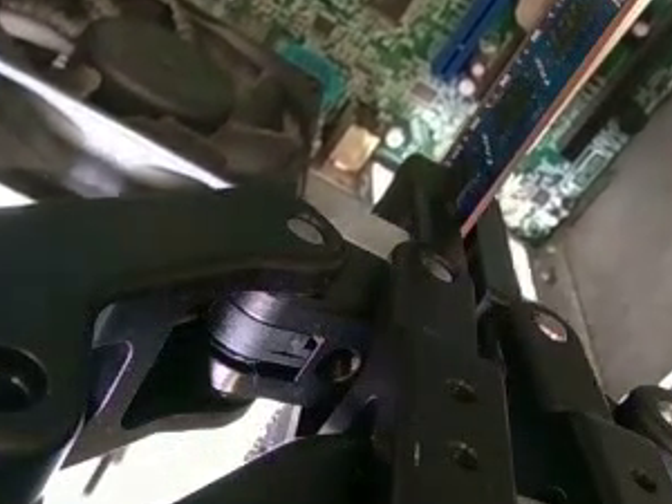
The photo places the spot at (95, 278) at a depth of 88 mm.
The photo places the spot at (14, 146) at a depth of 210 mm.
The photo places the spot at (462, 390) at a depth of 93 mm.
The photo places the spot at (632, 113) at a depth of 340 mm.
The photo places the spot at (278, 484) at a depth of 80 mm.
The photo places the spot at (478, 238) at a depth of 141 mm.
